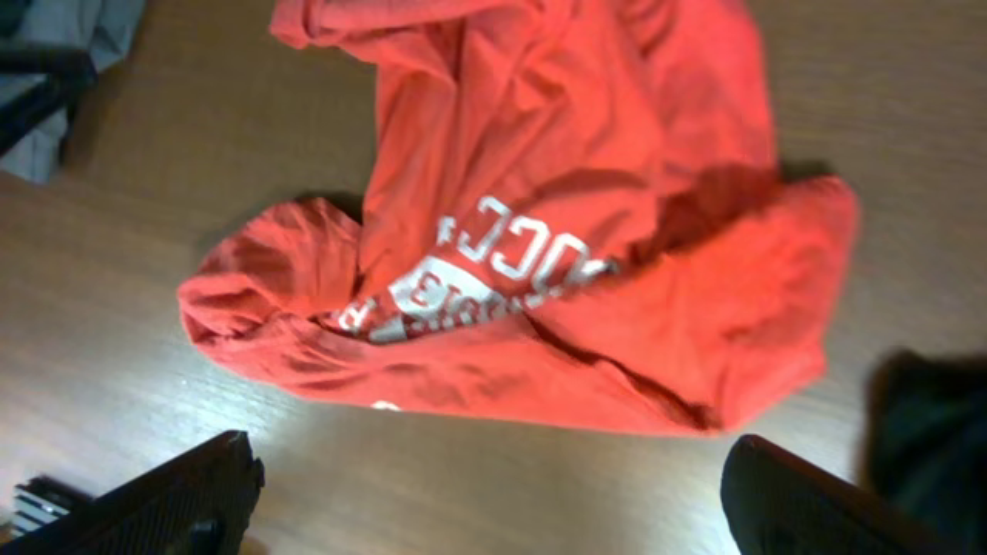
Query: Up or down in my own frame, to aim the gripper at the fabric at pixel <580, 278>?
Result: down
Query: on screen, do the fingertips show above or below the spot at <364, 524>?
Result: above
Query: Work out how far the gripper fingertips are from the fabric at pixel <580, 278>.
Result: 282 millimeters
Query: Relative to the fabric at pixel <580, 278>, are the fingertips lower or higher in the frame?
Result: lower
